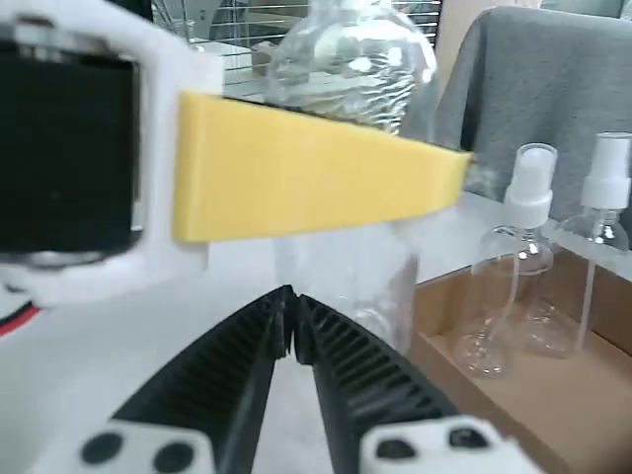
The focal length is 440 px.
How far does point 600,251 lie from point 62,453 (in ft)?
0.910

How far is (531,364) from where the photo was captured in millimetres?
286

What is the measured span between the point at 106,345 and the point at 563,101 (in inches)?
17.27

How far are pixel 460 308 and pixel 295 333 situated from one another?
203 millimetres

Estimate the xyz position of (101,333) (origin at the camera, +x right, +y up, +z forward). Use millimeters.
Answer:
(-157, -67, 313)

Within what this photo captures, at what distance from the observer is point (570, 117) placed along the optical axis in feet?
1.372

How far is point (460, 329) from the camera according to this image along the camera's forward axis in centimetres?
30.5

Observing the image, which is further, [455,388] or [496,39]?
[496,39]

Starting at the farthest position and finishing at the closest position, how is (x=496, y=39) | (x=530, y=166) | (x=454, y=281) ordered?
(x=496, y=39) > (x=454, y=281) > (x=530, y=166)

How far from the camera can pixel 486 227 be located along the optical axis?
45.6 centimetres

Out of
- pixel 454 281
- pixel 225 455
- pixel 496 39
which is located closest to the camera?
pixel 225 455

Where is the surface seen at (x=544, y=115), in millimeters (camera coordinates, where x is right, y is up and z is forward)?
(215, 120, 441)

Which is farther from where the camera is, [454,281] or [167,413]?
[454,281]

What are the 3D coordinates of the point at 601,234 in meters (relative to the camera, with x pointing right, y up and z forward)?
(0.158, 0.002, 0.255)

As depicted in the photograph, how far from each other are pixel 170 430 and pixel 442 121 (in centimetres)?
53.3

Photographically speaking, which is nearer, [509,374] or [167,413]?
[167,413]

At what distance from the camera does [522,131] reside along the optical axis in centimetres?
46.6

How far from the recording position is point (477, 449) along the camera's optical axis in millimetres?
74

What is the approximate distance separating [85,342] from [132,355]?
0.126 feet

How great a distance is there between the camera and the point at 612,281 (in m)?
0.289

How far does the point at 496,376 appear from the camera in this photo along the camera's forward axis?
0.277 meters

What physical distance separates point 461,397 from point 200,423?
18.4 centimetres

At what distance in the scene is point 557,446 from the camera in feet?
0.779
